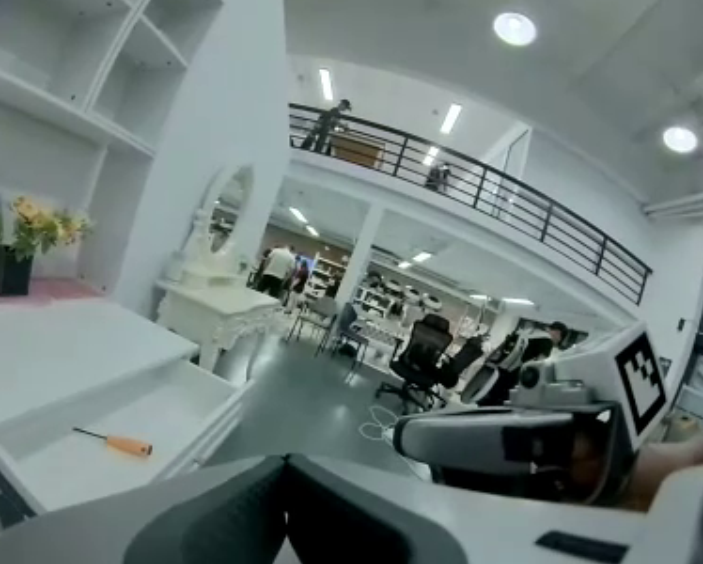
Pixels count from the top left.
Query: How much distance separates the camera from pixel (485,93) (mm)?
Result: 4283
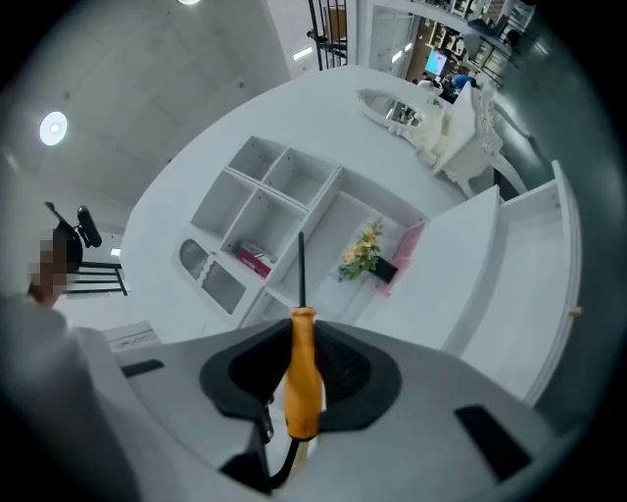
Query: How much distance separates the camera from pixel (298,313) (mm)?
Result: 110
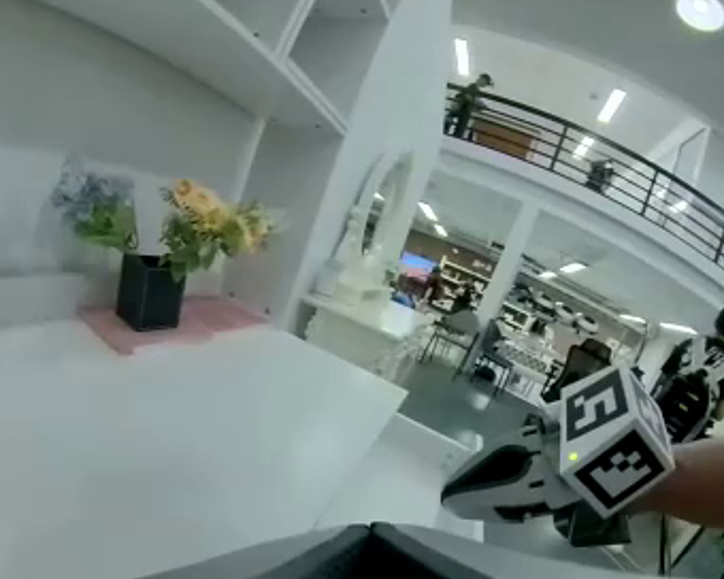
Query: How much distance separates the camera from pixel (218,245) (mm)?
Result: 525
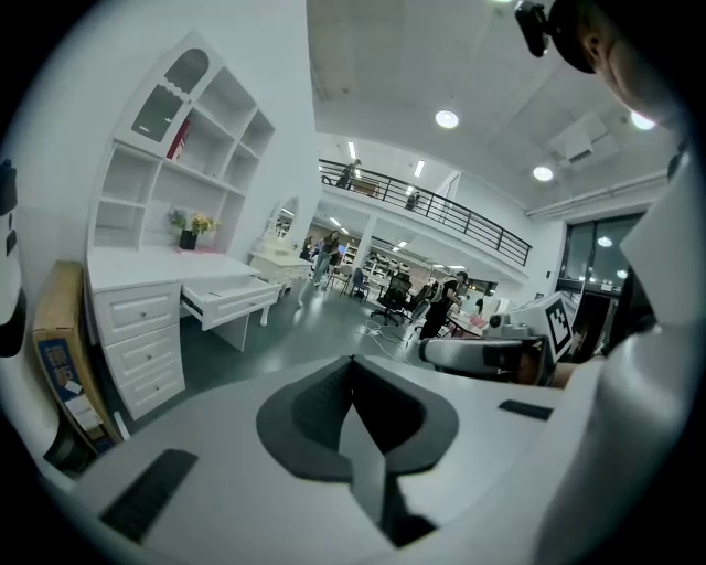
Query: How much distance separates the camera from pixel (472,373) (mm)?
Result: 131
